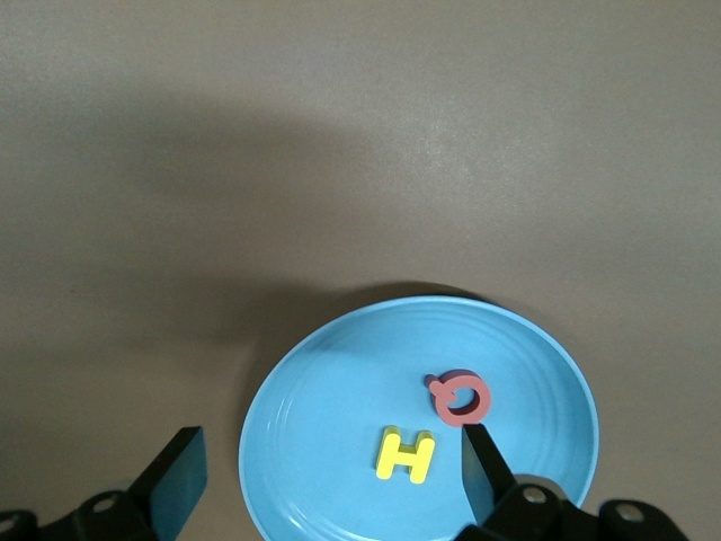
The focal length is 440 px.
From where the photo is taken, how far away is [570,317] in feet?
0.802

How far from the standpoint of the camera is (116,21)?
194 millimetres

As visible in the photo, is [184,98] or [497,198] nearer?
[184,98]

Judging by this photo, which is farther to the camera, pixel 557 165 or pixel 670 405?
pixel 670 405

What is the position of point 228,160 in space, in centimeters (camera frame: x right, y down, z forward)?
(-6.6, -5.5, 21.2)

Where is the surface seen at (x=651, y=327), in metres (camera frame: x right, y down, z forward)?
(0.166, 0.032, 0.249)

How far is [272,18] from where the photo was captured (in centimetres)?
19.7

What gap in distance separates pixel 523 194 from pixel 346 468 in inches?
7.30

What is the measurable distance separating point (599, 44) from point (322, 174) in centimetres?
14.7

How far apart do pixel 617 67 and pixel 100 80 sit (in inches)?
9.69

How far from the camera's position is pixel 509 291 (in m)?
0.238

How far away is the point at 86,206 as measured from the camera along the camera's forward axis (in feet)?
0.704

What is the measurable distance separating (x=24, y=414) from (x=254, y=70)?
0.742ft

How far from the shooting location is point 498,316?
219mm

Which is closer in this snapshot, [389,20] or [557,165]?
[389,20]

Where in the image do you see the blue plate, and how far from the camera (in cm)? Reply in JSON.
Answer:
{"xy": [327, 418], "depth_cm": 24.8}

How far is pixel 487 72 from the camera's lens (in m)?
0.208

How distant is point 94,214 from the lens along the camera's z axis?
8.49 inches
